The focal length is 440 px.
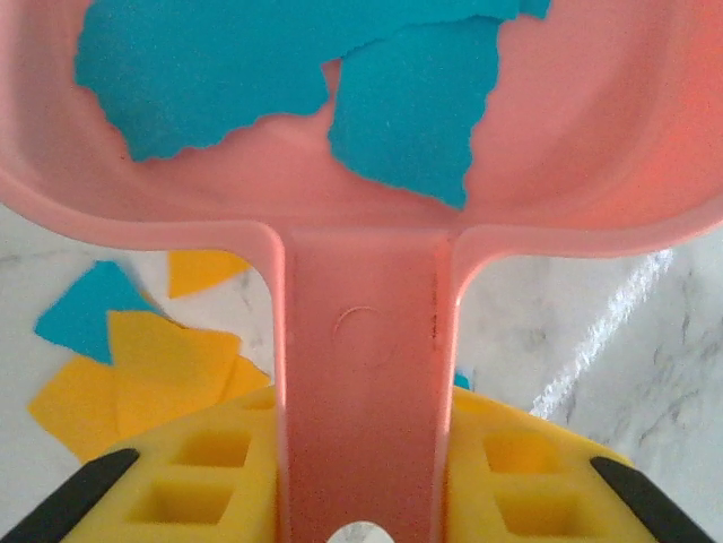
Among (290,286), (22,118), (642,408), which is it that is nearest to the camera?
(290,286)

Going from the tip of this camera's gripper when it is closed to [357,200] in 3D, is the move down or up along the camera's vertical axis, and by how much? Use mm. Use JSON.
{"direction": "up", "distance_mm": 45}

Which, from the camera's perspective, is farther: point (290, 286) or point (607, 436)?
point (607, 436)

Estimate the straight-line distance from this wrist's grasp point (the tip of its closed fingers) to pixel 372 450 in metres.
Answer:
0.035

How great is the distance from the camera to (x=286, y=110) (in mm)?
95

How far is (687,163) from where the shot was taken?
0.072 m

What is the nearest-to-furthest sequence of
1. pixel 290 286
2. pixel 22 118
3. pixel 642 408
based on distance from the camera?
pixel 290 286, pixel 22 118, pixel 642 408

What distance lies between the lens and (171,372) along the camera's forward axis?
0.576 feet

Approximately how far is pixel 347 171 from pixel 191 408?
128mm

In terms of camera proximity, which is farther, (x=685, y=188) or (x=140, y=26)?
(x=140, y=26)

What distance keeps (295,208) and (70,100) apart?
0.049 m

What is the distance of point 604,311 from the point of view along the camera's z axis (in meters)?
0.172

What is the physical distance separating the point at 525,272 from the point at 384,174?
99 mm

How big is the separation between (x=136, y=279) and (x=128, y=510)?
140 mm

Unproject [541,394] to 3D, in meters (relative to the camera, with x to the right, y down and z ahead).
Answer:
(0.072, 0.049, 0.173)

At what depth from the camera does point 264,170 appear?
96 millimetres

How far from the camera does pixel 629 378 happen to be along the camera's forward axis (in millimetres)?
172

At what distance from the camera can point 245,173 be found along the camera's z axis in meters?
0.095

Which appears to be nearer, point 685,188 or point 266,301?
point 685,188

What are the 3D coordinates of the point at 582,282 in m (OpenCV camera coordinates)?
(0.087, 0.005, 0.172)

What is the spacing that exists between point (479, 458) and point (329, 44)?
83mm

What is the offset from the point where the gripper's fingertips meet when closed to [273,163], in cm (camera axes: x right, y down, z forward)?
(-2.0, -5.3, 0.0)

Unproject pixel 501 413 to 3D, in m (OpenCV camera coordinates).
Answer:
(0.023, 0.024, 0.073)

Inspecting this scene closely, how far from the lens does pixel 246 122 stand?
3.74 inches

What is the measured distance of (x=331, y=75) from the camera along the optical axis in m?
0.093

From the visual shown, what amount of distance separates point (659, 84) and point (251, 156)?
0.083m

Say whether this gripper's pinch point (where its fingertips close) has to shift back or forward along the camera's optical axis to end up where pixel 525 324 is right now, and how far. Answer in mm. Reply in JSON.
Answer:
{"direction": "forward", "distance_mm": 77}
